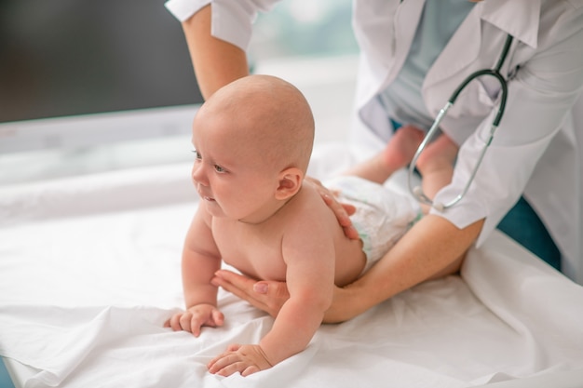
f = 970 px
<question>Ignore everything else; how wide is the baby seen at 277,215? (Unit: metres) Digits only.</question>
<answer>0.25</answer>
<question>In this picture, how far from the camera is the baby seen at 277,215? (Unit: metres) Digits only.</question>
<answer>1.17</answer>
